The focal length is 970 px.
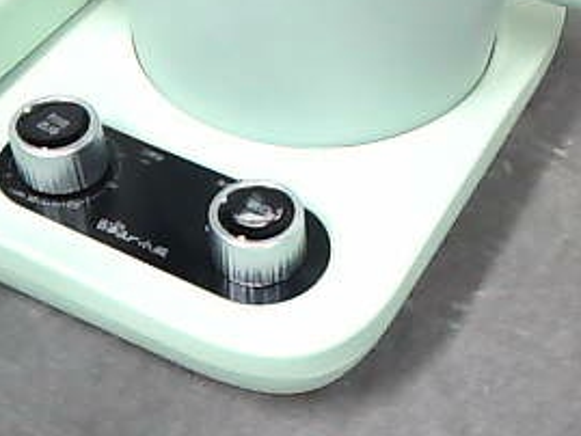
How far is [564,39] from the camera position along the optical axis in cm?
51.4

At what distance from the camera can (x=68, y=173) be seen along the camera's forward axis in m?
0.35

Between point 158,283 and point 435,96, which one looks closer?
point 158,283

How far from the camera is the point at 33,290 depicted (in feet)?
1.19

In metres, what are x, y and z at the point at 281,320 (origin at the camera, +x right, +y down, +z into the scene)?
(-0.003, 0.034, 0.324)

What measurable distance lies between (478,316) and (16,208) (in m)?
0.18

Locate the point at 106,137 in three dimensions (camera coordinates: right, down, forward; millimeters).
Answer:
(-70, -31, 380)

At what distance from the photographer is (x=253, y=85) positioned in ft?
1.20

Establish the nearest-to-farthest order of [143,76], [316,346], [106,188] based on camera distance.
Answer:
[316,346] < [106,188] < [143,76]

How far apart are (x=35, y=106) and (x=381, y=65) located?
126mm

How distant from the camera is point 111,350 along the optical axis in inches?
15.05

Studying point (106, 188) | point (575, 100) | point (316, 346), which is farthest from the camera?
point (575, 100)

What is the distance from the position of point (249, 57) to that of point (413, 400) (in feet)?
0.46

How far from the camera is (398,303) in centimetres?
34.3

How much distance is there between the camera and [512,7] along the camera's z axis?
435 millimetres

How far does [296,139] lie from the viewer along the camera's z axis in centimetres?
37.8

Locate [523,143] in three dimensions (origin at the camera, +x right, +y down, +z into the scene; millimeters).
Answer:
(109, -34, 462)

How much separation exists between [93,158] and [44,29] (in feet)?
0.28

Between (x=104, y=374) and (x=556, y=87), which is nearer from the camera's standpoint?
(x=104, y=374)

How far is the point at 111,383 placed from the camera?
1.220ft

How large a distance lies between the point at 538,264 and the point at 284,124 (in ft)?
0.42

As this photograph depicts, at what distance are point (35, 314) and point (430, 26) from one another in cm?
19.0

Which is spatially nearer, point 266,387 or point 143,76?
point 266,387
